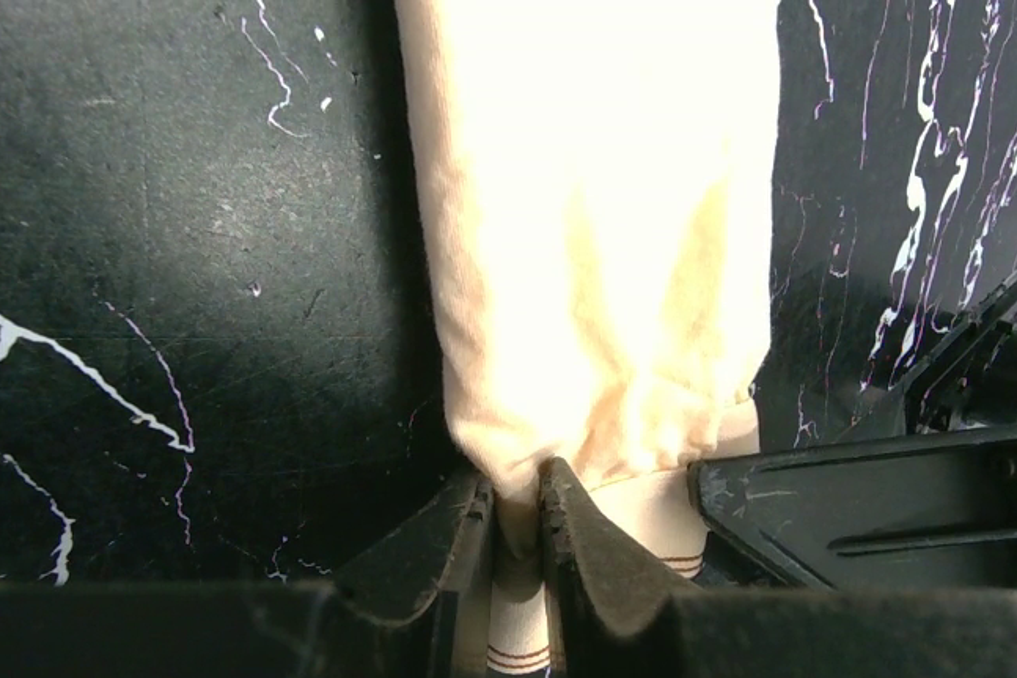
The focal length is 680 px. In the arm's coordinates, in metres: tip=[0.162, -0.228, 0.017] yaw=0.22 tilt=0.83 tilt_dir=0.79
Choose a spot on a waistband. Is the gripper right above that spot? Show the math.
Waistband: pixel (519, 482)
Where the gripper would land: (497, 453)
Gap right in the picture ≈ -0.008 m (measured in the arm's xy plane; from this camera angle, the point appears right of the landing spot)
Gap up in the picture ≈ 0.005 m (measured in the arm's xy plane; from this camera angle, the point appears below the landing spot)
Picture right, in the arm's axes = (cos(yaw), sin(yaw)) = (cos(0.22), sin(0.22)) = (0.976, 0.218)
Picture up, in the arm's axes = (-sin(yaw), cos(yaw)) = (-0.218, 0.976)
Move = gap right × picture right + gap up × picture up = -0.008 × (0.976, 0.218) + 0.005 × (-0.218, 0.976) = (-0.009, 0.003) m
New position = tip + move = (0.162, -0.228) + (-0.009, 0.003) = (0.153, -0.225) m
Length of the move = √((-0.009)² + 0.003²) = 0.009 m
Lined up (within 0.02 m)? 0.009 < 0.02, so yes
